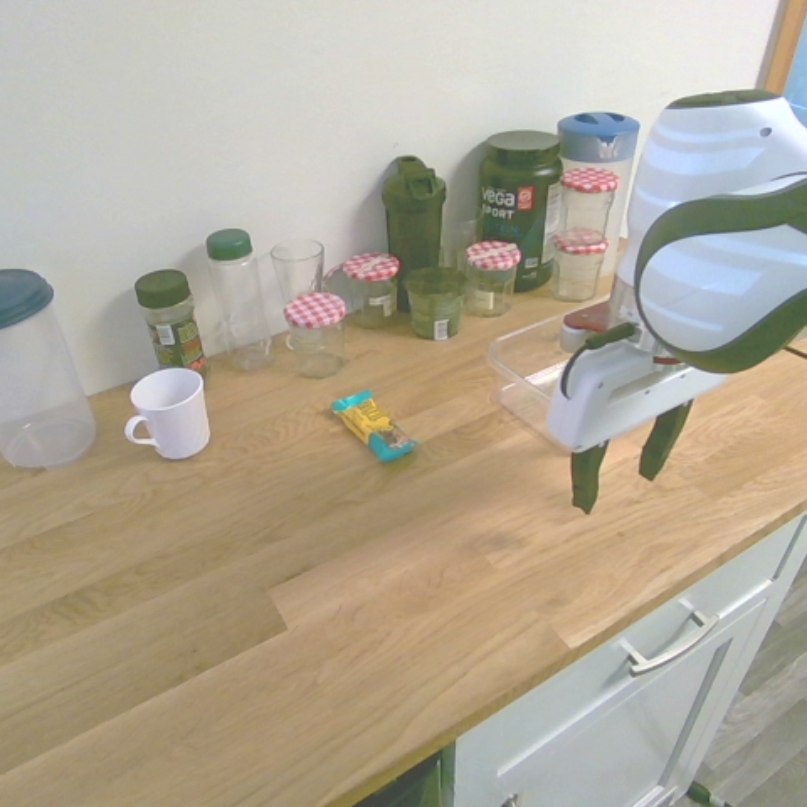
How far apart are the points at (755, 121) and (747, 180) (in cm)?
3.5
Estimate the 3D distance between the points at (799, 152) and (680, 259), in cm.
12.2
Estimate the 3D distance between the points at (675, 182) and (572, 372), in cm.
14.4
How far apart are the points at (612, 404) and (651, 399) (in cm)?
5.0
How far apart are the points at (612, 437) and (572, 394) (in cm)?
8.0
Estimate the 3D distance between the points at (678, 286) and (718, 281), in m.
0.022
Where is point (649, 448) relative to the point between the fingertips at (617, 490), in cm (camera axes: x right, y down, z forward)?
3.2, -4.0, 0.3
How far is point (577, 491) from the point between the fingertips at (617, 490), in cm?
5.2
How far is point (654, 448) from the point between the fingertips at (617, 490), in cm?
5.3
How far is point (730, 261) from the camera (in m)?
0.340
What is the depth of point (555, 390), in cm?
51.8
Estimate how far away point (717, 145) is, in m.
0.417
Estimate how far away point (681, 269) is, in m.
0.360
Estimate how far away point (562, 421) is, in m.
0.518
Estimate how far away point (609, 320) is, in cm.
52.7
